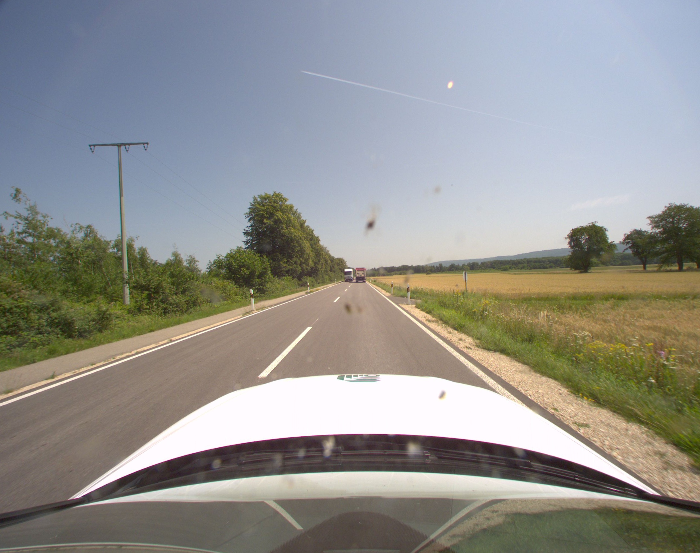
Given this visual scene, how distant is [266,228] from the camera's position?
42464 millimetres

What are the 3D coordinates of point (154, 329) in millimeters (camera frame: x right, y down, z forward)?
(-8165, 2177, 10658)

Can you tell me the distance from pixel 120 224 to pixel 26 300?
22.8 metres

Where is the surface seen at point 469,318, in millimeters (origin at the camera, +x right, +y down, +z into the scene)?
(3831, 1428, 8751)

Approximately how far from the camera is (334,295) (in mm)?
21717

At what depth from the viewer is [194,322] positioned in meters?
12.2

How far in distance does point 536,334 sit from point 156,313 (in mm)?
15797

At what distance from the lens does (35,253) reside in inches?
977

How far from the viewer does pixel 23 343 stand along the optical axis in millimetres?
7337

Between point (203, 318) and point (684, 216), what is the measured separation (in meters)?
87.1

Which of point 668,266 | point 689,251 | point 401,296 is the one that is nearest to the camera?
point 401,296

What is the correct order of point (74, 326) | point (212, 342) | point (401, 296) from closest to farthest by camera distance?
1. point (212, 342)
2. point (74, 326)
3. point (401, 296)

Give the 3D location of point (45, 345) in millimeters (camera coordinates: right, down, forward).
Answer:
(-9311, 2091, 7891)

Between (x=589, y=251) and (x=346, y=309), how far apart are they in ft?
315

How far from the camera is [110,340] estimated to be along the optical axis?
29.0 feet

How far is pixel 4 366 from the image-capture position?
6.23m

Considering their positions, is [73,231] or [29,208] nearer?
[29,208]

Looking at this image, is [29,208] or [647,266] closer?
[29,208]

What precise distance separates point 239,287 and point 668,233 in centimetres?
8243

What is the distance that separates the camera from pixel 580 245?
78.6m

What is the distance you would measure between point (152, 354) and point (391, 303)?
10.9 metres

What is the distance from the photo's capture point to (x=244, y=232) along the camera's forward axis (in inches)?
1663

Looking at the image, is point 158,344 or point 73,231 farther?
point 73,231
